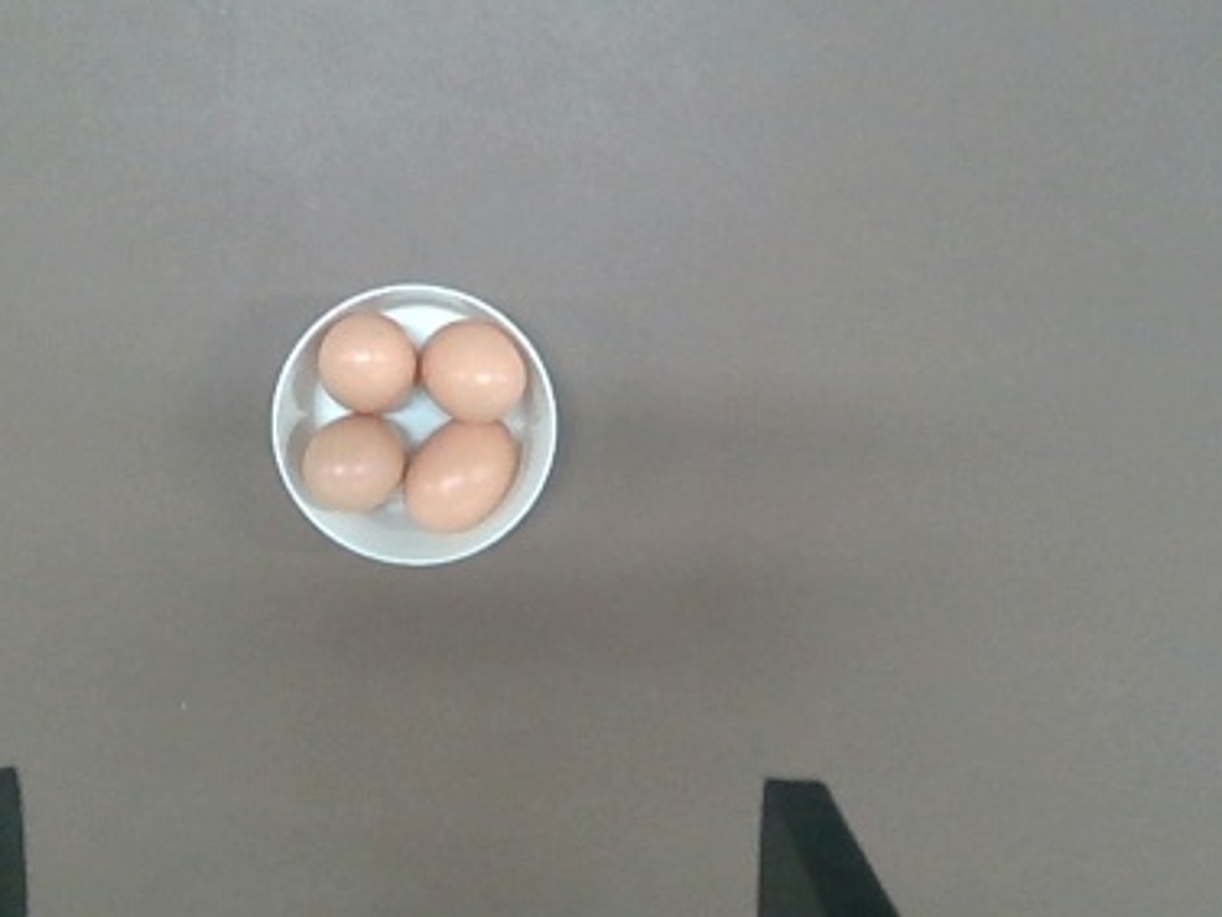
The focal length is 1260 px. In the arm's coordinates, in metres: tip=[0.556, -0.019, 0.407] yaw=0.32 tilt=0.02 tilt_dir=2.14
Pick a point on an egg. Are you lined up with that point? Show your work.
Egg: at (459, 476)
Going straight down, the gripper lands at: (456, 411)
Offset right in the picture ≈ 0.001 m
Offset up in the picture ≈ -0.028 m
Picture right, in the arm's axes = (cos(yaw), sin(yaw)) = (cos(0.32), sin(0.32)) = (0.949, 0.315)
Picture up, in the arm's axes = (-sin(yaw), cos(yaw)) = (-0.315, 0.949)
Move = offset right × picture right + offset up × picture up = 0.001 × (0.949, 0.315) + (-0.028) × (-0.315, 0.949) = (0.010, -0.026) m
New position = tip + move = (0.556, -0.019) + (0.010, -0.026) = (0.566, -0.045) m
Distance to move = √(0.010² + (-0.026)²) = 0.028 m
Lined up (within 0.02 m)? 0.028 ≥ 0.02, so no
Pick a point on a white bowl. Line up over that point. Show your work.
White bowl: at (381, 534)
Going straight down, the gripper lands at: (456, 411)
Offset right in the picture ≈ -0.032 m
Offset up in the picture ≈ -0.053 m
Picture right, in the arm's axes = (cos(yaw), sin(yaw)) = (cos(0.32), sin(0.32)) = (0.949, 0.315)
Picture up, in the arm's axes = (-sin(yaw), cos(yaw)) = (-0.315, 0.949)
Move = offset right × picture right + offset up × picture up = -0.032 × (0.949, 0.315) + (-0.053) × (-0.315, 0.949) = (-0.014, -0.060) m
New position = tip + move = (0.556, -0.019) + (-0.014, -0.060) = (0.542, -0.079) m
Distance to move = √((-0.014)² + (-0.060)²) = 0.062 m
Lined up before moving (within 0.02 m)? 0.062 ≥ 0.02, so no
